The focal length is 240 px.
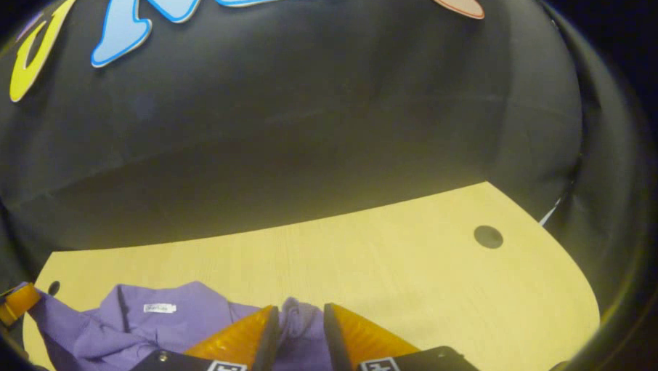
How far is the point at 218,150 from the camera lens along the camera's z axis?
25.9 centimetres

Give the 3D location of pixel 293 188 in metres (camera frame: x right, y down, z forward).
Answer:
(-0.049, 0.004, 0.315)

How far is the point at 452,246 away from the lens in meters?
0.277

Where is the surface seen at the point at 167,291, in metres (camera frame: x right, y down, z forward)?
(-0.212, 0.159, 0.225)

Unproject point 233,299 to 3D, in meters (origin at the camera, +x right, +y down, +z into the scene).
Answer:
(-0.109, 0.151, 0.225)

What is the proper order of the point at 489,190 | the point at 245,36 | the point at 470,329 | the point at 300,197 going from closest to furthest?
1. the point at 470,329
2. the point at 245,36
3. the point at 300,197
4. the point at 489,190

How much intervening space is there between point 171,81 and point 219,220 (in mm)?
234

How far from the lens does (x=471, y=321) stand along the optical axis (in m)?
0.172

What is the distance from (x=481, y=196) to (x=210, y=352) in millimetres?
463

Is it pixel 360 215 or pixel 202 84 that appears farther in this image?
pixel 360 215

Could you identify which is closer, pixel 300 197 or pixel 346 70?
pixel 346 70

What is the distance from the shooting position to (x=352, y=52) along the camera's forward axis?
0.228 meters

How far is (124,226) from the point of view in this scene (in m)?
0.282

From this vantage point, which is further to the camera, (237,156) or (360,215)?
(360,215)

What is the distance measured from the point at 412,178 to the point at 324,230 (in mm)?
168

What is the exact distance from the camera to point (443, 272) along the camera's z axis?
0.241 meters

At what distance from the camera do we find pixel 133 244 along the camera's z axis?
30.7 centimetres

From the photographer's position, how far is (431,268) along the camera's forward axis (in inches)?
9.84

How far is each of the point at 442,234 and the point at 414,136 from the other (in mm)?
163

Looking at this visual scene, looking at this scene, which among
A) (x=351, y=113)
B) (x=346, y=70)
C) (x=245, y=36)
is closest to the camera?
(x=245, y=36)

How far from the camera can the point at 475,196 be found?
37.6 cm

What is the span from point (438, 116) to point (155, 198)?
1.432 feet
